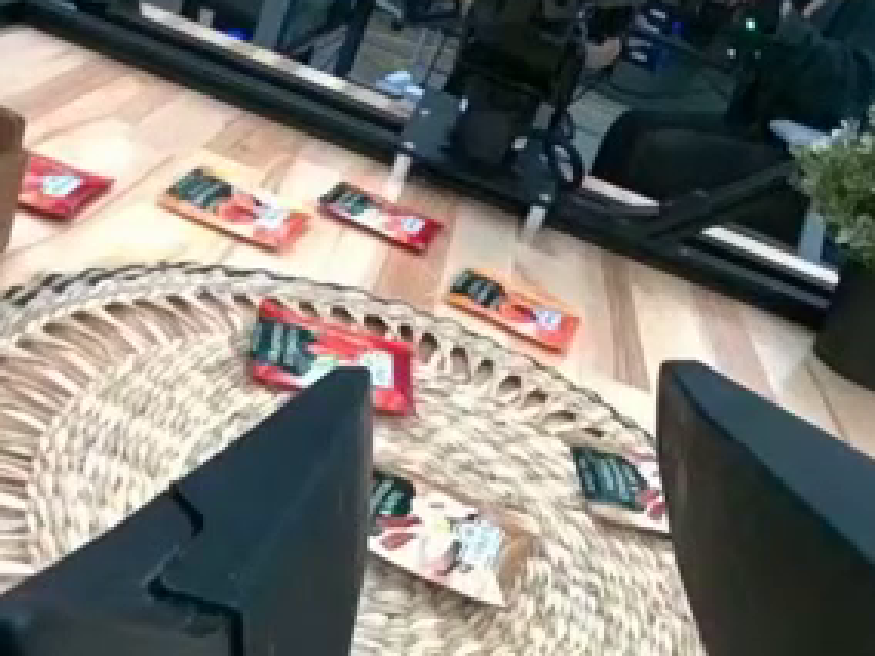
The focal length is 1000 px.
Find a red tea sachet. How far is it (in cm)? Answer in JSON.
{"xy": [297, 349], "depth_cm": 45.0}
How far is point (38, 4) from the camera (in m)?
0.754
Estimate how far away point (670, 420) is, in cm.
10.1
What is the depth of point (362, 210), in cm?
63.6
